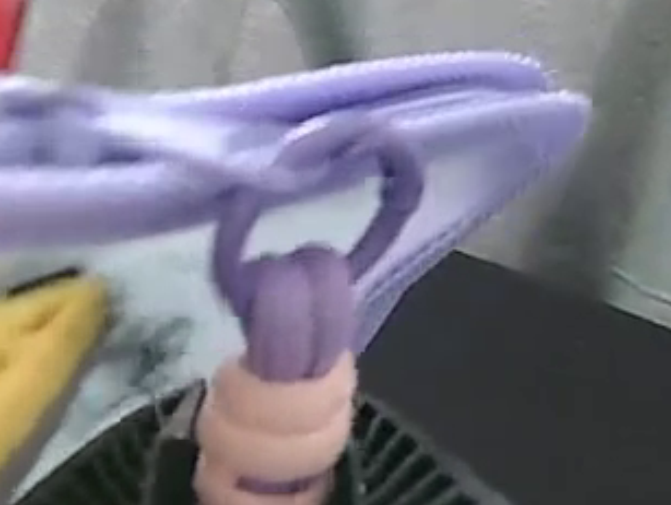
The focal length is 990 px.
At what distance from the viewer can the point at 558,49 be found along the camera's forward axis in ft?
1.978

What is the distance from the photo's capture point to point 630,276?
2.202ft

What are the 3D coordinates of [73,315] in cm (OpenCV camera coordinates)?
(-2.8, 0.7, 10.4)

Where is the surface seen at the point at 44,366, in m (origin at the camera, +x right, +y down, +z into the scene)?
(-0.029, 0.011, 0.099)

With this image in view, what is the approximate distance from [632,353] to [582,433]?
0.064m

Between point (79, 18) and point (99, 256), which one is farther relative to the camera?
point (79, 18)

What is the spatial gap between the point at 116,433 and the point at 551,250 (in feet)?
1.937

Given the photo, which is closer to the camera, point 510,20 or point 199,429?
point 199,429

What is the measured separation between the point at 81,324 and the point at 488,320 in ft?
1.218

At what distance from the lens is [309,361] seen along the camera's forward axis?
113mm

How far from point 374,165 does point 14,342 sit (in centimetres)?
4.4

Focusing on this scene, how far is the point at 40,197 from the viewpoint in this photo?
97mm

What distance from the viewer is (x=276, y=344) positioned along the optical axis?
11.3cm

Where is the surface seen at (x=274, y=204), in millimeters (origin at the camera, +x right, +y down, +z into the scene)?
(-7, -5, 110)

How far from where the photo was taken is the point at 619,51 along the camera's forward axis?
606 mm

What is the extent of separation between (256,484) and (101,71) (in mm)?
625

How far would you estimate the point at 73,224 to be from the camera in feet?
0.323

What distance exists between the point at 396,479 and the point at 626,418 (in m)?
0.329

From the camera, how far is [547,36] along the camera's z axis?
1.968 feet

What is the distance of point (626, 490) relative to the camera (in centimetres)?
38.2

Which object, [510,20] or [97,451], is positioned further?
[510,20]
